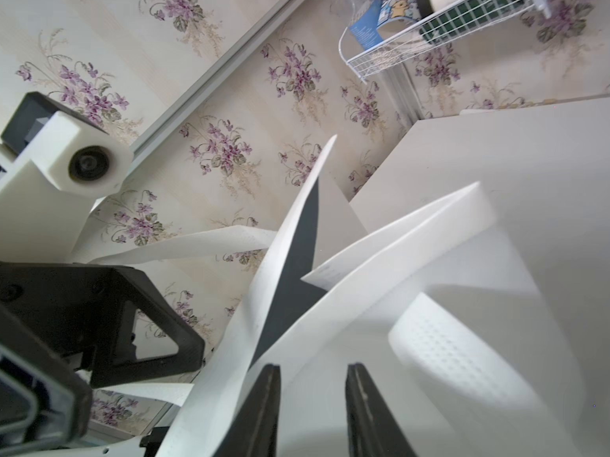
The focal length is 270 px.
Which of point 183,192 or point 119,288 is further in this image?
point 183,192

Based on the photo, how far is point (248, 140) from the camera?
1.900ft

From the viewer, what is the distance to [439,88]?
2.054ft

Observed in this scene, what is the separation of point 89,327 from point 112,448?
248mm

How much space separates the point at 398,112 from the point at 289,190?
0.368 meters

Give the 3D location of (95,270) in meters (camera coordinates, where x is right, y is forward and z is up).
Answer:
(-0.117, 0.149, -0.022)

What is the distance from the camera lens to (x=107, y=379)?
0.489 feet

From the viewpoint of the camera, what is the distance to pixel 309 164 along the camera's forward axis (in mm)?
649

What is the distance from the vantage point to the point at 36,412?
0.077m

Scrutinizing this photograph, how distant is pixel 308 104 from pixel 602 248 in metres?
0.542

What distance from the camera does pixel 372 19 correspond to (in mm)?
411

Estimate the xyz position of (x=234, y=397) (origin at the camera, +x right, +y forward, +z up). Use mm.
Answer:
(-31, 118, -69)

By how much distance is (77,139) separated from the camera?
0.120m

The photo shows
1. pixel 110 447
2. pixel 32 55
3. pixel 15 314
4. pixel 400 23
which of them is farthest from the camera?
pixel 32 55

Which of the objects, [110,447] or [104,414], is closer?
[110,447]

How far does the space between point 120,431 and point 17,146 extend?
2.293ft

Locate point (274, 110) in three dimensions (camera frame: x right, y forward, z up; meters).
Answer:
(-0.066, 0.588, 0.245)

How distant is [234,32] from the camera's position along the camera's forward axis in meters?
0.521

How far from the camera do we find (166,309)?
0.491 ft

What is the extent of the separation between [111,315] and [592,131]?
588 mm

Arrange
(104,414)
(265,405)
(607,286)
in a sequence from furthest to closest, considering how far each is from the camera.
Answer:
(104,414), (607,286), (265,405)

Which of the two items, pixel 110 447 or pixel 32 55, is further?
pixel 32 55

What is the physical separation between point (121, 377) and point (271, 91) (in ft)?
1.828
